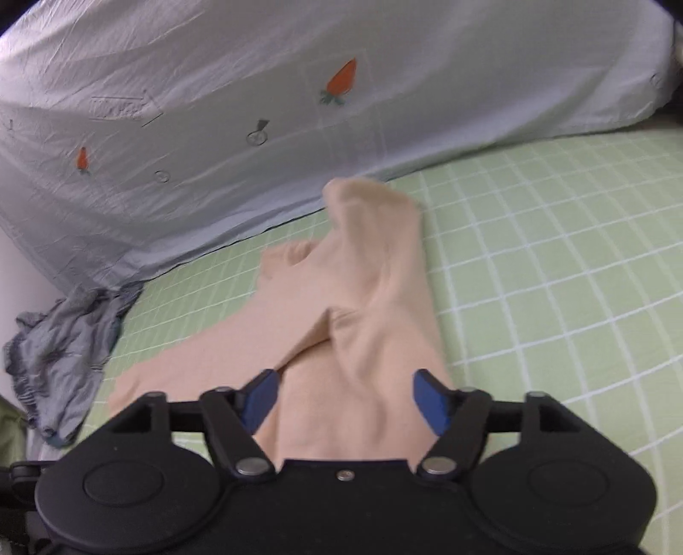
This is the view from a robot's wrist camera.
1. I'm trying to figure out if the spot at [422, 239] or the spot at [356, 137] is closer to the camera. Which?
The spot at [422, 239].
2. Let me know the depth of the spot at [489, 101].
Approximately 0.323 m.
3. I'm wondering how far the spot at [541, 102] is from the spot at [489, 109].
Approximately 0.077 m.
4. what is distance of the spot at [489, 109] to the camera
Approximately 0.332 m.
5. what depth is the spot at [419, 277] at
Approximately 0.257 m.
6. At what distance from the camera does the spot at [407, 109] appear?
Approximately 0.350 m.
